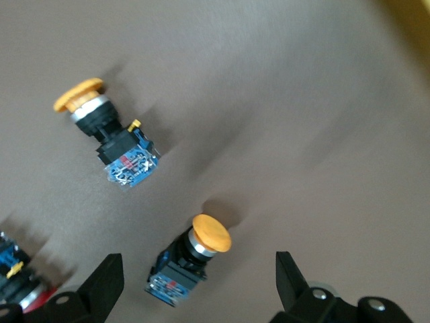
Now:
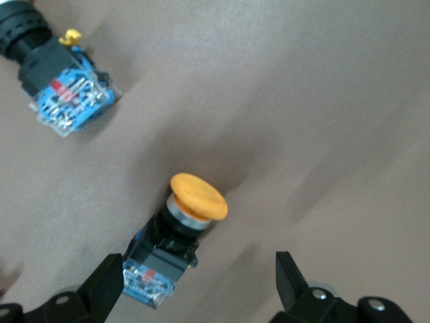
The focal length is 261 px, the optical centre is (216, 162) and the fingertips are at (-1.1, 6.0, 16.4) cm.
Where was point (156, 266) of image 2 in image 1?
[178, 279]
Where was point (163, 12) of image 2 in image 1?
[198, 99]
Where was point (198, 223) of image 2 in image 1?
[209, 252]
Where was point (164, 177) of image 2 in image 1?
[186, 212]
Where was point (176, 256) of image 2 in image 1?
[192, 273]
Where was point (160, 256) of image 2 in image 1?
[181, 272]
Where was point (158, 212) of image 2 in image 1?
[182, 238]
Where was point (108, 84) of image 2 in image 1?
[151, 149]
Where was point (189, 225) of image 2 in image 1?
[203, 253]
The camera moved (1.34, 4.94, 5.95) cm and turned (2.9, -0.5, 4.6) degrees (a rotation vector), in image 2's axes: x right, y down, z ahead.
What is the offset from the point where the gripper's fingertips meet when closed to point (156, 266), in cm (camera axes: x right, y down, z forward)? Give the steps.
Same point in image 1: (178, 279)
Lens distortion: small
With the camera's turn undone = (178, 279) rotated by (-2.9, 0.5, -4.6) degrees = (190, 298)
Parallax in x = 190 - 156 = 34 px
Pixels from centre = 190 - 216 = -26 px
Depth = (focal length * move right - pixels from centre * move ahead) / parallax = (261 * 1.34 - (-26) * 5.95) / 34 = (349.74 - (-154.7)) / 34 = 504.44 / 34 = 14.8 cm
Right of the camera = (x - centre x) * depth / focal length = (156 - 216) * 14.8 / 261 = -3.4 cm
Down from the camera = (y - centre y) * depth / focal length = (266 - 162) * 14.8 / 261 = 5.9 cm
From the fingertips = (right, down, depth) - fingertips = (-3.4, 5.9, 14.8) - (-1.1, 6.0, 16.4) = (-2.3, -0.1, -1.6) cm
Would the fingertips close on that exact spot? maybe
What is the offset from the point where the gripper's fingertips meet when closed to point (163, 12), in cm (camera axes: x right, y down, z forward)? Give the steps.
Same point in image 1: (198, 99)
Lens distortion: small
With the camera's turn undone = (198, 99) rotated by (-2.9, 0.5, -4.6) degrees = (196, 114)
Parallax in y = 114 - 12 = 102 px
Pixels from centre = 114 - 162 = -48 px
Depth = (focal length * move down - pixels from centre * move ahead) / parallax = (261 * 4.94 - (-48) * 5.95) / 102 = (1289.34 - (-285.6)) / 102 = 1574.94 / 102 = 15.4 cm
Right of the camera = (x - centre x) * depth / focal length = (163 - 216) * 15.4 / 261 = -3.1 cm
Down from the camera = (y - centre y) * depth / focal length = (12 - 162) * 15.4 / 261 = -8.9 cm
From the fingertips = (right, down, depth) - fingertips = (-3.1, -8.9, 15.4) - (-1.1, 6.0, 16.4) = (-2.0, -14.9, -1.0) cm
Would the fingertips close on that exact spot? no
